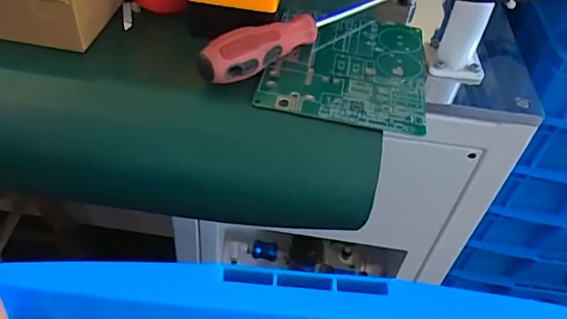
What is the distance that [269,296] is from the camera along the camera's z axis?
1.043ft

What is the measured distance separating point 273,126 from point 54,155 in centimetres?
17.0

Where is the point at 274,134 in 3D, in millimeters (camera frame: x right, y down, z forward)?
(-7, -18, 352)

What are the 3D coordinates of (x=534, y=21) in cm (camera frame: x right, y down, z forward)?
(39.2, -21.7, 78.9)

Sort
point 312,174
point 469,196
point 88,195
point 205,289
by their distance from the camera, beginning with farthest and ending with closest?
point 469,196 > point 88,195 > point 312,174 > point 205,289

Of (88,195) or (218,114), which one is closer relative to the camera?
(218,114)

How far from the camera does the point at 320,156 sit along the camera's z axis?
350 mm

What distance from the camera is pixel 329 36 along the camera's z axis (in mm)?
435

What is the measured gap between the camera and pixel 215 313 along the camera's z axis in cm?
31.5

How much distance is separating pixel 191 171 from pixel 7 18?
0.588 feet

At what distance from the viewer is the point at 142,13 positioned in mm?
422

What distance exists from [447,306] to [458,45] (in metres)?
0.345

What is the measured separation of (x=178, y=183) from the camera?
368mm

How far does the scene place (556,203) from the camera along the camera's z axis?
2.892 feet

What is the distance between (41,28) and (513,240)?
2.950ft

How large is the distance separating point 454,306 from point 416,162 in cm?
30.2

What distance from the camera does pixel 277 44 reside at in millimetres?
367

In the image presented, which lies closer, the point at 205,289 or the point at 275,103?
the point at 205,289

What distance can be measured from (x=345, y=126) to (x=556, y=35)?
0.501 metres

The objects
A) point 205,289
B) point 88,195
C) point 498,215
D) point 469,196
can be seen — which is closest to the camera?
point 205,289

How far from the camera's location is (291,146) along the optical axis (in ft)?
1.151

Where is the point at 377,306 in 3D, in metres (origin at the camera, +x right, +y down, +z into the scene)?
(0.059, 0.092, 0.325)
